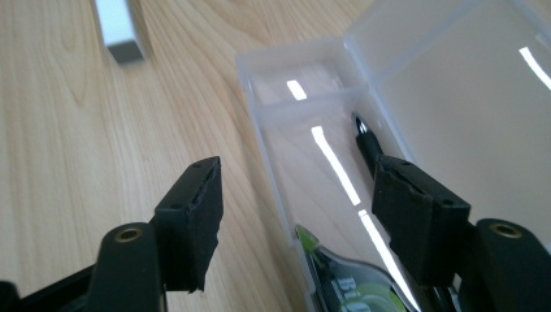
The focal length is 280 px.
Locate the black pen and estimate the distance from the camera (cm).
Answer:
(368, 148), 15.9 cm

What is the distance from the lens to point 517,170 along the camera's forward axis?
16.9 cm

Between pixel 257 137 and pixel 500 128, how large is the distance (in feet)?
0.495

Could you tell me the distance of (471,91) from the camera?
17.6cm

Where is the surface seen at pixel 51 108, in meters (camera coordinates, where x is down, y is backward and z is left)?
(-0.029, -0.175, 0.139)

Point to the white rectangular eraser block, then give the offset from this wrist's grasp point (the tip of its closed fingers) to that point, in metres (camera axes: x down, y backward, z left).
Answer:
(117, 25), offset (-0.090, -0.067, 0.110)

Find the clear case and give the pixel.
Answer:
(325, 124)

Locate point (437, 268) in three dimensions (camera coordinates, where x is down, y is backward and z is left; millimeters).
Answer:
(29, -71, -41)

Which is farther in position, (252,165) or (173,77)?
(173,77)

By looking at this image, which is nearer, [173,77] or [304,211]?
[304,211]

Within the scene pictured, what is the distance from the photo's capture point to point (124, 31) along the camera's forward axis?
178mm

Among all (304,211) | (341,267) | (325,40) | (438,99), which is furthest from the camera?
(325,40)

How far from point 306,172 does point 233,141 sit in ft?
0.155

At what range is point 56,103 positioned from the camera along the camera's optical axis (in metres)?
0.176

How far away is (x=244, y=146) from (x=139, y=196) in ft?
0.212

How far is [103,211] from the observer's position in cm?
15.0

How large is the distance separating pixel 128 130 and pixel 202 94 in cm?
5.0

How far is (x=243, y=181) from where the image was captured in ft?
0.527

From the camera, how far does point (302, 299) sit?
0.448 feet

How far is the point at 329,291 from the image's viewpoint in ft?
0.410
